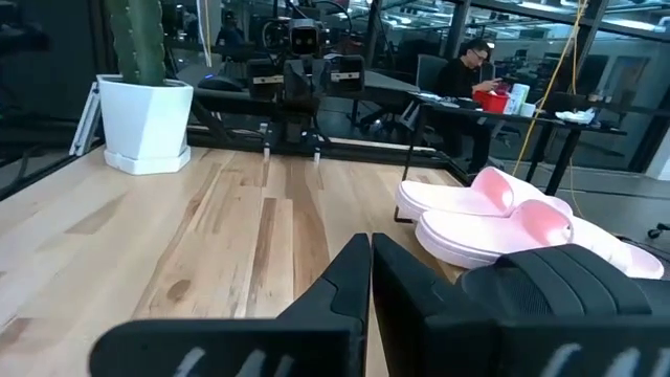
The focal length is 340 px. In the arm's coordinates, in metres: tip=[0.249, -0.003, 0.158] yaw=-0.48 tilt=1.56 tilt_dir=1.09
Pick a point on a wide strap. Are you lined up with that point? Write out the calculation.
Wide strap: at (584, 288)
Going straight down, the gripper lands: below the picture
Offset right in the picture: about 0.193 m
Offset up in the picture: about 0.124 m
Picture right, in the arm's axes = (cos(yaw), sin(yaw)) = (cos(-0.48), sin(-0.48)) = (0.887, -0.462)
Picture up, in the arm's axes = (-sin(yaw), cos(yaw)) = (0.462, 0.887)
Move = offset right * picture right + offset up * picture up = 0.193 * (0.887, -0.462) + 0.124 * (0.462, 0.887) = (0.228, 0.021) m
Goal = tip + move = (0.249, -0.003) + (0.228, 0.021) = (0.477, 0.018) m
Distance to move = sqrt(0.228^2 + 0.021^2) = 0.229 m
Lined up (within 0.02 m)? 0.229 >= 0.02, so no
